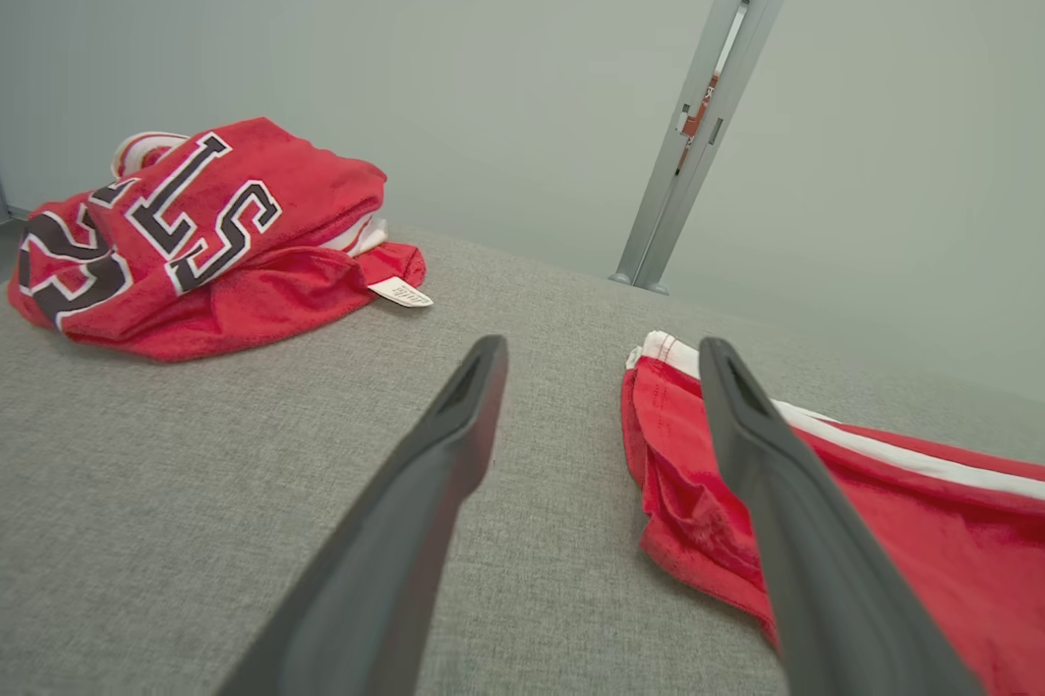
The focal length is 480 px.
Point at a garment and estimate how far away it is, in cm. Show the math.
Pixel: (192, 261)
Endpoints: (192, 137), (228, 351)
Size in the image = √((228 - 192)² + (351 - 137)²) = 217 px
Physical size ≈ 10.9 cm
Distance = focal length · physical size / size in the image = 480 · 10.9 / 217 = 24.1 cm
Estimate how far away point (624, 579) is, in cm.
19.8
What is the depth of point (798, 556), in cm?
6.3
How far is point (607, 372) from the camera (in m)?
0.308
